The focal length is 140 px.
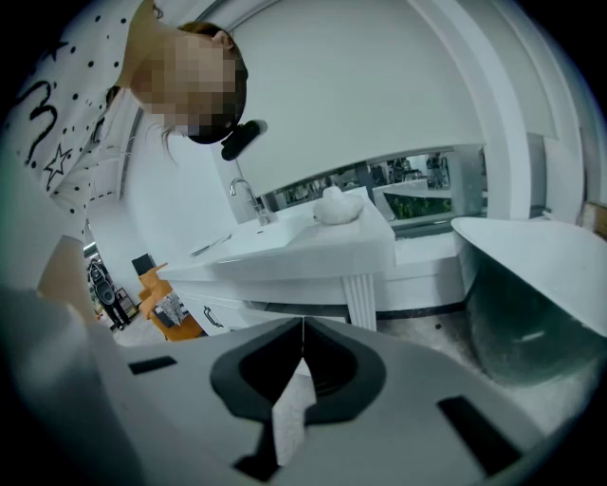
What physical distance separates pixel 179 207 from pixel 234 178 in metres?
0.95

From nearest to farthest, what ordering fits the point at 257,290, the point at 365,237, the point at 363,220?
the point at 365,237
the point at 363,220
the point at 257,290

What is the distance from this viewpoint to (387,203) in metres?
1.34

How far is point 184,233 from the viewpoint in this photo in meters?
1.15

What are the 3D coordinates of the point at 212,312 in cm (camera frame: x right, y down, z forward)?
(-39.6, 29.4, 51.4)

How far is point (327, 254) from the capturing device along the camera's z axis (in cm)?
17.8

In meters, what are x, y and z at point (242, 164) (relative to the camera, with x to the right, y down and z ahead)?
(-0.439, -0.549, 0.869)

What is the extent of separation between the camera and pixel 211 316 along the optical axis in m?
0.53

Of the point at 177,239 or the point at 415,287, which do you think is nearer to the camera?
the point at 415,287

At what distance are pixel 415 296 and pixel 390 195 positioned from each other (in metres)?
1.00

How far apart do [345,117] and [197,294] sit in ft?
3.55

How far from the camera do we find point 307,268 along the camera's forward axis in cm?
19.6

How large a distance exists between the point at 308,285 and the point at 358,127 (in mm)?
787

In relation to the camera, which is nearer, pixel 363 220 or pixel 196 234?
pixel 363 220

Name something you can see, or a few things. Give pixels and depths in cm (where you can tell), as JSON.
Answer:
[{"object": "white bathtub", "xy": [537, 284]}, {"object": "faucet", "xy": [263, 216], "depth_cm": 70.5}, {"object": "white sink cabinet", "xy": [294, 252], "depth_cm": 19.4}]

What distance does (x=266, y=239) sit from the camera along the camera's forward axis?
65.8 cm

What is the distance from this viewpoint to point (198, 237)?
3.552 feet

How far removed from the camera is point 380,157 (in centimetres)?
62.0
